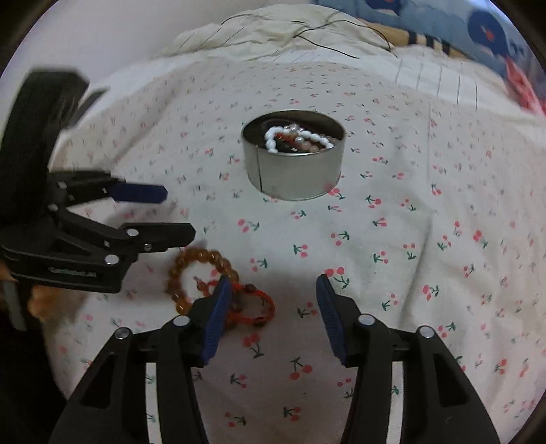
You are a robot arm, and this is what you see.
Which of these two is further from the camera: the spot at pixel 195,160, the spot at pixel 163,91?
the spot at pixel 163,91

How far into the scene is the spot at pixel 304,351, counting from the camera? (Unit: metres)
0.119 meters

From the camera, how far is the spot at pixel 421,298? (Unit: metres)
0.112 meters

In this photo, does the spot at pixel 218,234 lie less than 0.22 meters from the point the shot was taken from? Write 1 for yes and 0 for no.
1

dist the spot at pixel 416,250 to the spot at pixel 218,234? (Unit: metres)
0.161 meters

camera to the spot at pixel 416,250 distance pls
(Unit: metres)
0.130 meters

